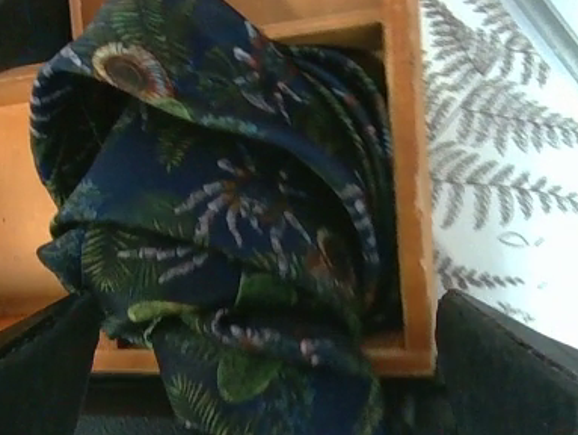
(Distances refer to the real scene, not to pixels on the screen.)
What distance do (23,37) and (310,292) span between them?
10.3cm

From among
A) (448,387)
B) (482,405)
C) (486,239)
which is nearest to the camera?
(482,405)

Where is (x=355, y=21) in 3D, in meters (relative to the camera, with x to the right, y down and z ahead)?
(0.016, -0.047, 0.144)

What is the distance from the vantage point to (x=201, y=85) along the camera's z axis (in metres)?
0.128

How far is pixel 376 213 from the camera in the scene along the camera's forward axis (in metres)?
0.140

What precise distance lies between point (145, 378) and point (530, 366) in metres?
0.108

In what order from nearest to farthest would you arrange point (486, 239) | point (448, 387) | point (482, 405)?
1. point (482, 405)
2. point (448, 387)
3. point (486, 239)

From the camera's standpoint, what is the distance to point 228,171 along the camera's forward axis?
0.432 feet

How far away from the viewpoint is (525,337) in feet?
0.353

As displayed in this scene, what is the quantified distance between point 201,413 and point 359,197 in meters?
0.065

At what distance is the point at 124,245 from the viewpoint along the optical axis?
0.132 meters

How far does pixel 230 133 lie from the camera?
5.35 inches

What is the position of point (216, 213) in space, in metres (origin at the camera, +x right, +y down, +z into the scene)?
(-0.016, -0.001, 0.127)

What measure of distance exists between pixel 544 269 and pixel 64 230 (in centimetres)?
13.9

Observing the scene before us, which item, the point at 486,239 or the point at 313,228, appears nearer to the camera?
the point at 313,228

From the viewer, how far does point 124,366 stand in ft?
0.547

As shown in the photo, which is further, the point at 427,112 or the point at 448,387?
the point at 427,112

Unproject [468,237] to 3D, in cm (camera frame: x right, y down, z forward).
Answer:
(5.6, 0.6, 18.7)

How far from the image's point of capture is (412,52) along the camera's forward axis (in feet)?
0.465

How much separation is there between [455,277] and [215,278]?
0.298 ft

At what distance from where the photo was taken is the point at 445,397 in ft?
0.461

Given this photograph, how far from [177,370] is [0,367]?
57 millimetres

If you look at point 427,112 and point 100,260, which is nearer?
point 100,260
